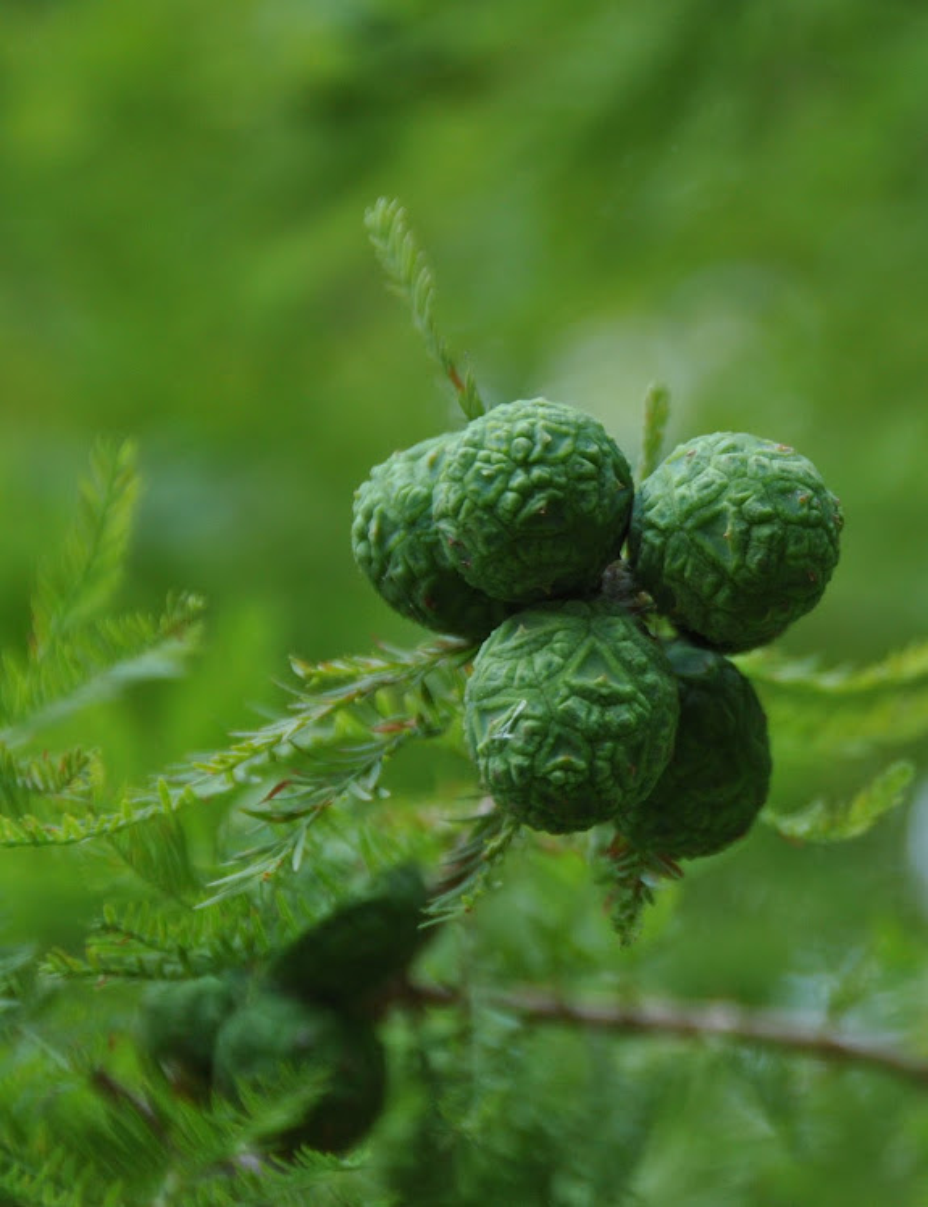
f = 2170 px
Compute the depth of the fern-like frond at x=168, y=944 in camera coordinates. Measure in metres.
0.249 metres.
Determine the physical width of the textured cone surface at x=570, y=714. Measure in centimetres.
2.3 centimetres.
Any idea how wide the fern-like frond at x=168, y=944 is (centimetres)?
0.8 centimetres.
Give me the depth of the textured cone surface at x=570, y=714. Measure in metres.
0.238 metres.
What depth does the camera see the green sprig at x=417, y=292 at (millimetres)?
269 millimetres.
